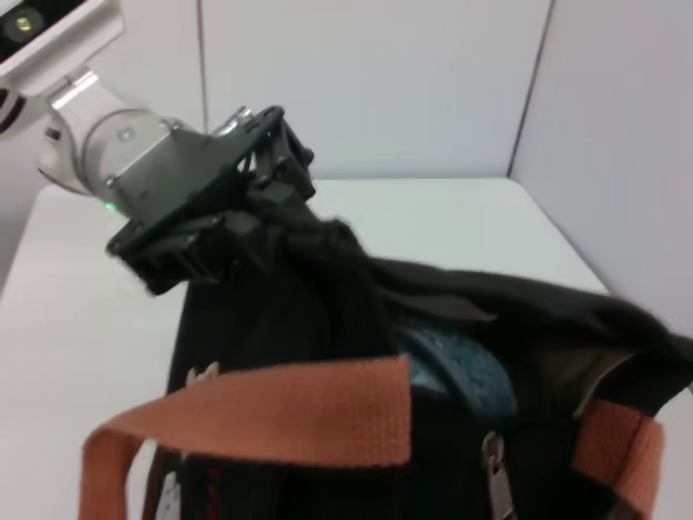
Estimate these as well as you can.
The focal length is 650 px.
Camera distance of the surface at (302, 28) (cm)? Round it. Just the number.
73
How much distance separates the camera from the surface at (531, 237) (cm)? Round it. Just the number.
76
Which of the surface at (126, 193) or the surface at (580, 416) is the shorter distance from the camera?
surface at (580, 416)
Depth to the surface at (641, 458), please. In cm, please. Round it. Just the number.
22
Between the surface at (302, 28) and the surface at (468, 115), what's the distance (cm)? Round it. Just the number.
23
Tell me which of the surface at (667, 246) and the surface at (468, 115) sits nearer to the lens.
surface at (667, 246)
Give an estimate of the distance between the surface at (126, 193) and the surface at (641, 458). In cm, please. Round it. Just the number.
25
